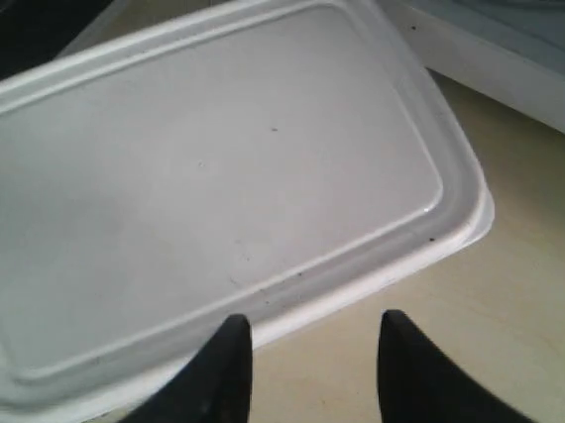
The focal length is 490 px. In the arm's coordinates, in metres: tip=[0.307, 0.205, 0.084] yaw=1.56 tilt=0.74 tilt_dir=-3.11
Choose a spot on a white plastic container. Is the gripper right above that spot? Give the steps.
White plastic container: at (259, 158)
Going straight down, the gripper lands at: (317, 374)
Error right in the image ≈ -0.024 m
Error up in the image ≈ 0.076 m
Image right, in the arm's axes = (cos(yaw), sin(yaw)) = (cos(1.56), sin(1.56)) = (0.011, 1.000)
Image up, in the arm's axes = (-sin(yaw), cos(yaw)) = (-1.000, 0.011)
Move = error right × image right + error up × image up = -0.024 × (0.011, 1.000) + 0.076 × (-1.000, 0.011) = (-0.076, -0.023) m
Target = tip + move = (0.307, 0.205) + (-0.076, -0.023) = (0.231, 0.182) m
Length of the move = √((-0.076)² + (-0.023)²) = 0.079 m
Lined up (within 0.02 m)? 0.079 ≥ 0.02, so no
